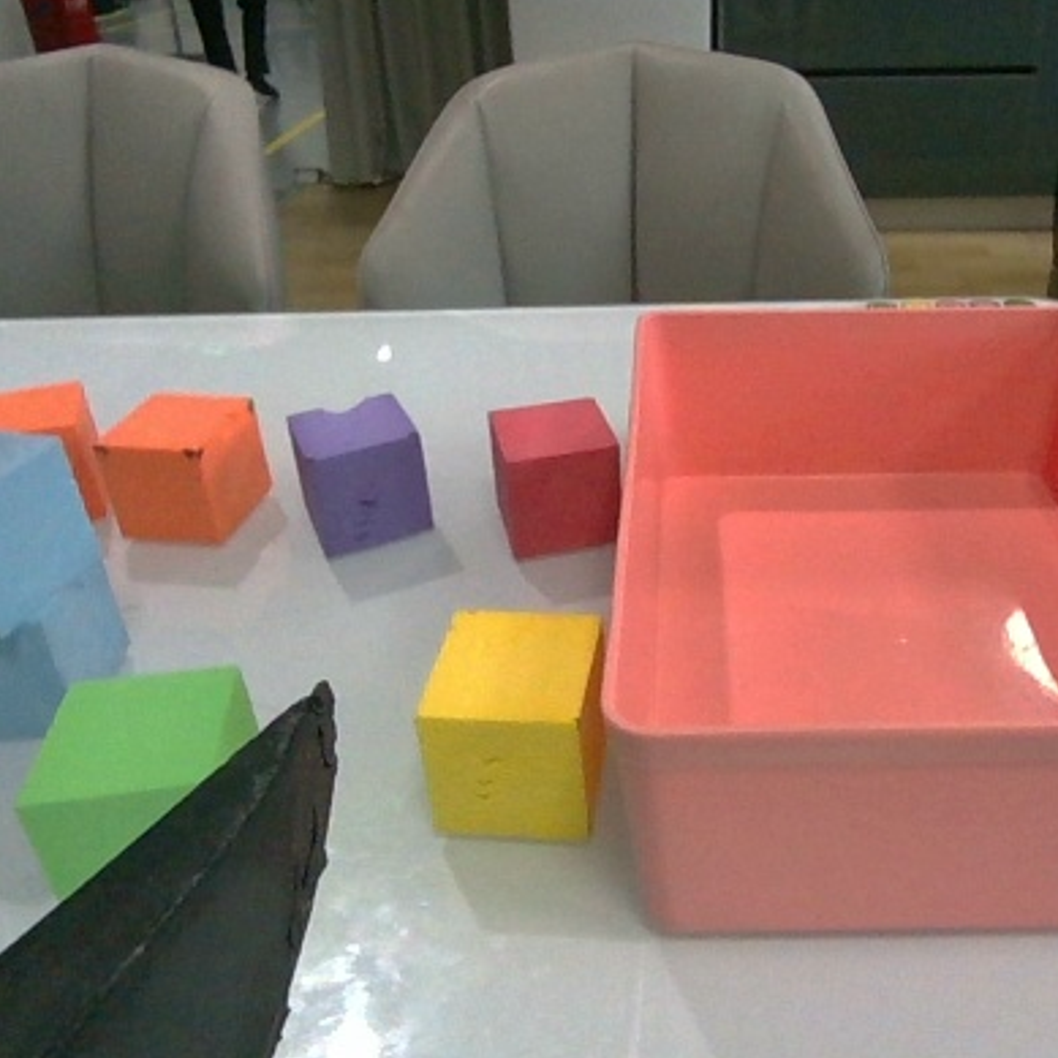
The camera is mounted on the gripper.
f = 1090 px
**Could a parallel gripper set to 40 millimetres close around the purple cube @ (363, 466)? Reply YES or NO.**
NO

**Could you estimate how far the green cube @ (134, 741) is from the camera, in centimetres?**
37.7 centimetres, roughly.

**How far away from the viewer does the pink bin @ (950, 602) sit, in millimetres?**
It's roughly 534 millimetres from the lens.

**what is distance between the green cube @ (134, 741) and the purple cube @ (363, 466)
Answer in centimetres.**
About 21.0 centimetres, straight-line.

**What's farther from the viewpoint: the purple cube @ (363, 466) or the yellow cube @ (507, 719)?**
That would be the purple cube.

